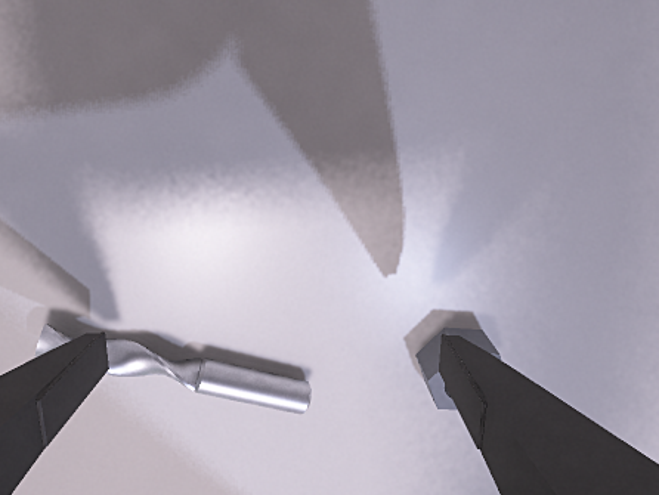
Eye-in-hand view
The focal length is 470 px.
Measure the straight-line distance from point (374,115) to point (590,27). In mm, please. roughly 62 millimeters
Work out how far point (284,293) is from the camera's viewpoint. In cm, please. roughly 15 centimeters
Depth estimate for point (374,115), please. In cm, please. roughly 13 centimeters
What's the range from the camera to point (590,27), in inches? roughly 5 inches
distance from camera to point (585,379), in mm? roughly 195 millimeters
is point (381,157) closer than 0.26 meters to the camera yes
